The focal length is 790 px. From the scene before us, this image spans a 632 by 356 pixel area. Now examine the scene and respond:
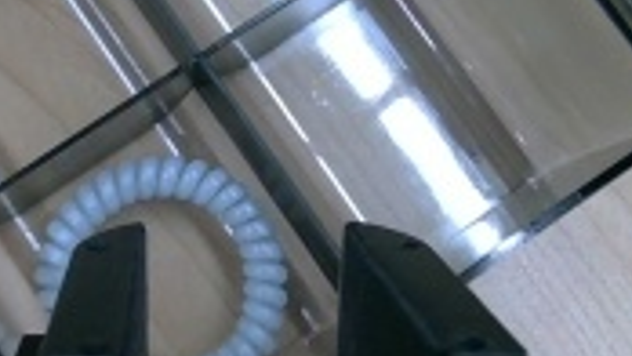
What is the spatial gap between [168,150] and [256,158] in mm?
20

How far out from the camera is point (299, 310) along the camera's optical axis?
0.575 ft

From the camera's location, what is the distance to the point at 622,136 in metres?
0.194

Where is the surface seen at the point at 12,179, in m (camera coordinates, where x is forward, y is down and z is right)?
(0.149, 0.000, -0.060)

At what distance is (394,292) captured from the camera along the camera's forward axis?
86 mm

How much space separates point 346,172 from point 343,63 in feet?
0.083

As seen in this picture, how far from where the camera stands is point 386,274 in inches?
3.50

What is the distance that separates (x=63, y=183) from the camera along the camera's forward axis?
0.556 feet

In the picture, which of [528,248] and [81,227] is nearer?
[81,227]

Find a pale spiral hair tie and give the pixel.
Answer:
(168, 285)

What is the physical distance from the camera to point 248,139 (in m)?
0.179

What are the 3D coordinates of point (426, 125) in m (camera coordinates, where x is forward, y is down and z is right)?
(0.188, -0.012, 0.024)

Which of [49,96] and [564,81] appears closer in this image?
[49,96]

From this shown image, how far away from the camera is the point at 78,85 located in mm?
175

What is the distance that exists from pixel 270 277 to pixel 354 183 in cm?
3.0

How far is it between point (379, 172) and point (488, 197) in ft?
0.083

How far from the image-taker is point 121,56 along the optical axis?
0.178m
